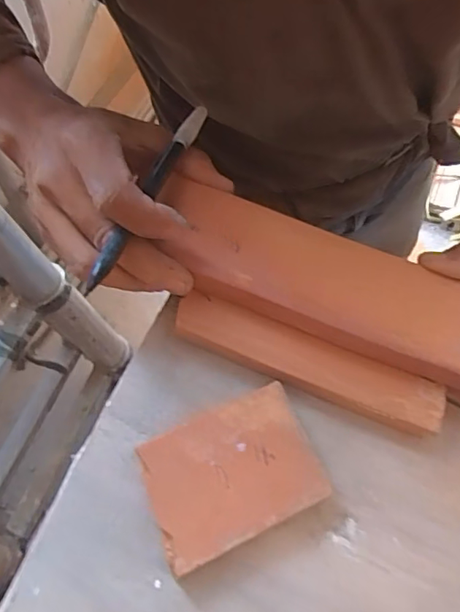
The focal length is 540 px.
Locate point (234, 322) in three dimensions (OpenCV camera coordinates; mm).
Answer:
(2, 8, 307)

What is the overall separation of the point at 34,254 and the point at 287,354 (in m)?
0.55

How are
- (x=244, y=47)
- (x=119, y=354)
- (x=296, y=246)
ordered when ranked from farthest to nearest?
(x=119, y=354)
(x=296, y=246)
(x=244, y=47)

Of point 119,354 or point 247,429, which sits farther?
point 119,354

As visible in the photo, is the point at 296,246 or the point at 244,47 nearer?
the point at 244,47

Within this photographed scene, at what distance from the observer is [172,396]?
31.4 centimetres

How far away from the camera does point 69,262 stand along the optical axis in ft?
0.91

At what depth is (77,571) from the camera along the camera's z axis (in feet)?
0.90

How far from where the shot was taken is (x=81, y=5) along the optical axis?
118.9cm

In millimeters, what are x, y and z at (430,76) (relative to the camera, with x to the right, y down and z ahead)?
(128, -147, 332)

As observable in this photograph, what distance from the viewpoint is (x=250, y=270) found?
29.4 cm

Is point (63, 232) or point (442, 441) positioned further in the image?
point (442, 441)

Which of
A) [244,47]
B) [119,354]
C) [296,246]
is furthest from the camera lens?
[119,354]

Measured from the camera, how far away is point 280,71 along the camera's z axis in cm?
29.9

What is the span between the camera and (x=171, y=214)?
267mm

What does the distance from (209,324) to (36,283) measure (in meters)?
0.54

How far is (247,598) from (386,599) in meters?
0.07

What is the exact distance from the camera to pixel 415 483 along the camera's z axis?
30.3 cm

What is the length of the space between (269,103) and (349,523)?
0.25m

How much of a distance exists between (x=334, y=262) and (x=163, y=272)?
9.9cm

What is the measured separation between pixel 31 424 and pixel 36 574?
81.9 cm

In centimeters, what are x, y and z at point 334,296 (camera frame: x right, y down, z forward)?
(5.8, -0.6, 30.0)

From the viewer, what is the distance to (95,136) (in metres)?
0.27
